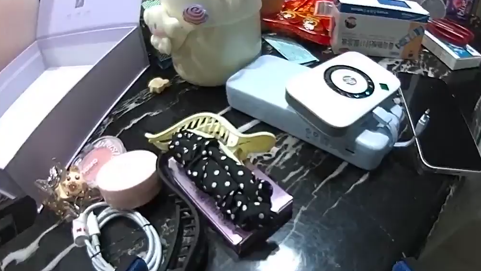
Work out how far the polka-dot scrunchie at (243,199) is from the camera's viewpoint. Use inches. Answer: About 6.6 inches.
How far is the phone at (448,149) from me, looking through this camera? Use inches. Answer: About 9.2 inches.
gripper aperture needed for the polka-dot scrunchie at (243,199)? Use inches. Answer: About 1.0 inches.
